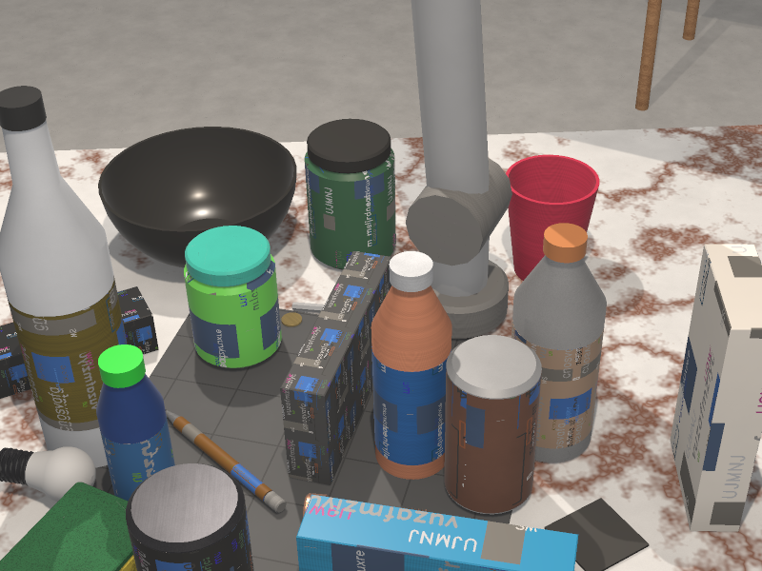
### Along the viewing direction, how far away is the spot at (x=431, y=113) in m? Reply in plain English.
The estimated depth of the spot at (x=431, y=113) from the camera is 0.931 metres.

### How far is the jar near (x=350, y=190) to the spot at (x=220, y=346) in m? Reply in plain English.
As the crow flies, the jar near (x=350, y=190) to the spot at (x=220, y=346) is 0.186 metres.

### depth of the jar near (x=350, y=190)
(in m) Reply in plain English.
Relative to the camera, the jar near (x=350, y=190) sits at a depth of 1.062 metres.

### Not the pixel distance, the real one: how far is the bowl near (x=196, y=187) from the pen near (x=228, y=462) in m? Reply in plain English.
The estimated distance from the pen near (x=228, y=462) to the bowl near (x=196, y=187) is 0.380 metres.

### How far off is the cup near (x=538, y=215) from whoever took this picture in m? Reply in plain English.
Measured from the camera, the cup near (x=538, y=215) is 1.039 metres away.

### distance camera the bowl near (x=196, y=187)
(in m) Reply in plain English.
Measured from the camera, the bowl near (x=196, y=187) is 1.202 metres away.

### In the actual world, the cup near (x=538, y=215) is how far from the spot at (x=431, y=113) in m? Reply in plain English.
From the cup near (x=538, y=215) to the spot at (x=431, y=113) it is 0.163 metres.

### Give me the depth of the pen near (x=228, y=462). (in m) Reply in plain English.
Relative to the camera, the pen near (x=228, y=462) sits at a depth of 0.909 metres.

